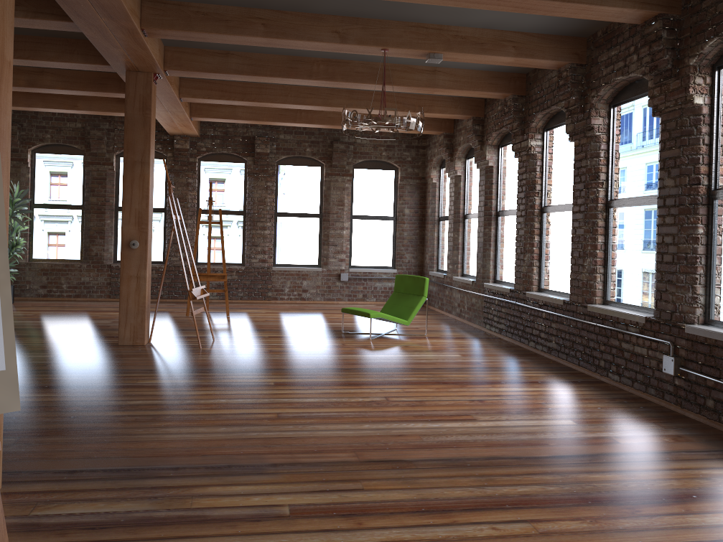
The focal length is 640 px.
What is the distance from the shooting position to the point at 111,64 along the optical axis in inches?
267

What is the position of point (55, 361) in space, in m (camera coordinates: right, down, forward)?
(-2.97, 0.88, 6.23)

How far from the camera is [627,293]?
6.02 m

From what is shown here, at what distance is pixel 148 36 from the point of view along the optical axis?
589 cm

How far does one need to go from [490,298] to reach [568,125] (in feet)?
9.97

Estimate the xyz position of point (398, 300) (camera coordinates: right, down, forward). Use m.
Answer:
(0.50, 0.40, 8.80)

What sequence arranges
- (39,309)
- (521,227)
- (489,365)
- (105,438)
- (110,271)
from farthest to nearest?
(110,271) > (39,309) > (521,227) > (489,365) > (105,438)

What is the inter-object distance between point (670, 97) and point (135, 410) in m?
4.77

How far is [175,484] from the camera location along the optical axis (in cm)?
329

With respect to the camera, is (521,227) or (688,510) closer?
(688,510)

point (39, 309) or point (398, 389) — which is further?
point (39, 309)

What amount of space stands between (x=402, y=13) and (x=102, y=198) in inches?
308

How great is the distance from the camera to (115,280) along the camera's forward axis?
11753 millimetres

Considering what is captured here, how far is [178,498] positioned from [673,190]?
428cm

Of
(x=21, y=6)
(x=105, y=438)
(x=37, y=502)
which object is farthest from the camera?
(x=21, y=6)

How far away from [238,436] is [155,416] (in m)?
0.77

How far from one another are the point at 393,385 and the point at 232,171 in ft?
25.1

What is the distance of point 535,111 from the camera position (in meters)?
7.52

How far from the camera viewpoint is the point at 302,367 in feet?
20.6

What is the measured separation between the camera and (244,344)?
7.52 m

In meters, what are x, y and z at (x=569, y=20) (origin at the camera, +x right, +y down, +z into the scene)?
(1.96, -2.36, 5.87)

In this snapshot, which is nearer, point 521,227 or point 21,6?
point 21,6

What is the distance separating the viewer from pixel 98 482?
3.30m
